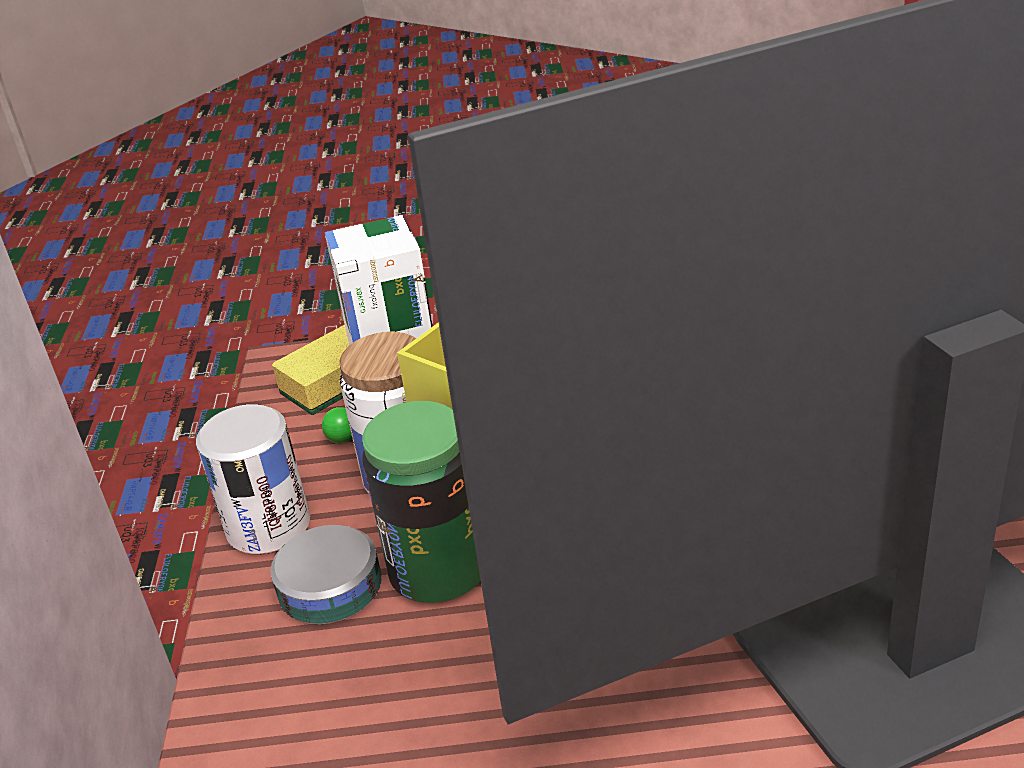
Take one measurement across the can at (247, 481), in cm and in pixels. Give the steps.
True span ≈ 7.1 cm
Opposite edges: (212, 492), (297, 466)
Span in the image = √((297 − 212)² + (492 − 466)²) = 89 px
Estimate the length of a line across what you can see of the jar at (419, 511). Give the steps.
True span ≈ 16.0 cm
Opposite edges: (402, 403), (435, 602)
Span in the image = √((435 − 402)² + (602 − 403)²) = 202 px
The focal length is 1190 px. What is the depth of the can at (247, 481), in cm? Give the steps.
Depth = focal length × true span ÷ span in the image = 1190 × 7.1 ÷ 89 = 94.9 cm
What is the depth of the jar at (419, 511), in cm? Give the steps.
Depth = focal length × true span ÷ span in the image = 1190 × 16.0 ÷ 202 = 94.3 cm
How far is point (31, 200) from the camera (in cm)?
361.5
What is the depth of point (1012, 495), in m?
0.80
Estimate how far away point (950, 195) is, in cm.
63.9
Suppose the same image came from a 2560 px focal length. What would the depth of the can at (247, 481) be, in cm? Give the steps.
Depth = focal length × true span ÷ span in the image = 2560 × 7.1 ÷ 89 = 204.2 cm
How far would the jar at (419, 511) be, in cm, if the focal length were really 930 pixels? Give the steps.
Depth = focal length × true span ÷ span in the image = 930 × 16.0 ÷ 202 = 73.7 cm
